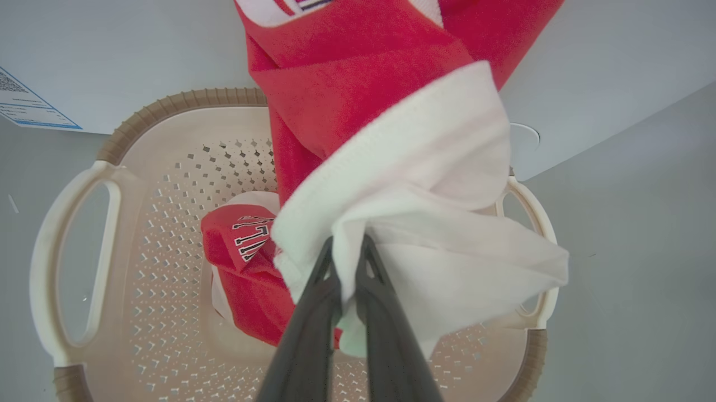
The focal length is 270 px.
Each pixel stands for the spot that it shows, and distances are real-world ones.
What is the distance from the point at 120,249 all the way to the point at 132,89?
0.13 metres

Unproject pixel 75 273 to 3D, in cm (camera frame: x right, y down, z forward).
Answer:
(-27.6, 5.9, 25.1)

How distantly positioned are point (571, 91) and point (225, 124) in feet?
0.82

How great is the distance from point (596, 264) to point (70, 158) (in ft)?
2.25

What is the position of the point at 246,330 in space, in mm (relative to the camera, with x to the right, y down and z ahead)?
(-102, 107, 244)

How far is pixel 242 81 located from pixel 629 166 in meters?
0.63

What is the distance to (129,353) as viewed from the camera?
0.16 meters

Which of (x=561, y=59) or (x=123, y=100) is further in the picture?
(x=123, y=100)

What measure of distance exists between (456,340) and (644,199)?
1.649 ft

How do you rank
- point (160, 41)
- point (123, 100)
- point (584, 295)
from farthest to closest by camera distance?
point (584, 295)
point (123, 100)
point (160, 41)

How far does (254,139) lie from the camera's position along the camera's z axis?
219 millimetres

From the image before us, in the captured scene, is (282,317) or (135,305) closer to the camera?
(135,305)

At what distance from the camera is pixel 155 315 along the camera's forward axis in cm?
19.6

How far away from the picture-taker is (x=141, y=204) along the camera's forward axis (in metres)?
0.19

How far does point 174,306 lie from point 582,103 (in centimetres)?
36.0

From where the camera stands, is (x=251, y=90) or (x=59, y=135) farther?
(x=59, y=135)

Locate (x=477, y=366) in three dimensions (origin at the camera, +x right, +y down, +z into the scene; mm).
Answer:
(85, 112, 194)

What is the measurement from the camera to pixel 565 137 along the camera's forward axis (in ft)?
0.80

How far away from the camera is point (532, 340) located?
17.9cm

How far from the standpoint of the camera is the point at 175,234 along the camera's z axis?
0.23 m

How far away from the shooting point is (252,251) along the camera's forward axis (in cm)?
19.0

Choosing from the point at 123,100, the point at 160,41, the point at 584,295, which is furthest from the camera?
the point at 584,295

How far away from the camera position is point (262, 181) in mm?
268
